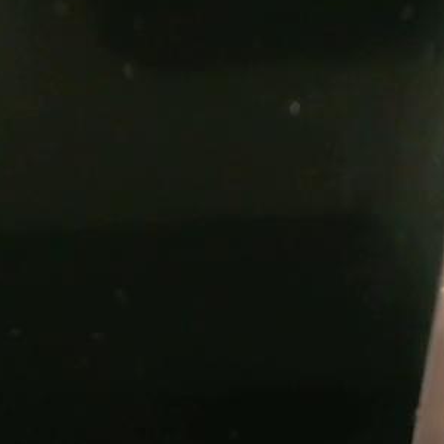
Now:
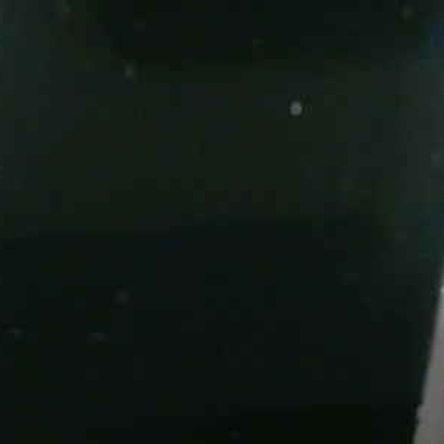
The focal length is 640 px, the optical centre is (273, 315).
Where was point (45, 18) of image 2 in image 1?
on the gripper
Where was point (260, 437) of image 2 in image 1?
on the gripper
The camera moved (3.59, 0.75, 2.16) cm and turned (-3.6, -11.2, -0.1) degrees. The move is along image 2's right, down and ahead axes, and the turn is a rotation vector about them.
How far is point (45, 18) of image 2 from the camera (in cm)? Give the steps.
In image 1: it moves with the camera, so can't triangulate
Depth ≈ 3.1 cm
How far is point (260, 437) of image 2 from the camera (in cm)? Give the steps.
In image 1: it moves with the camera, so can't triangulate
Depth ≈ 4.6 cm
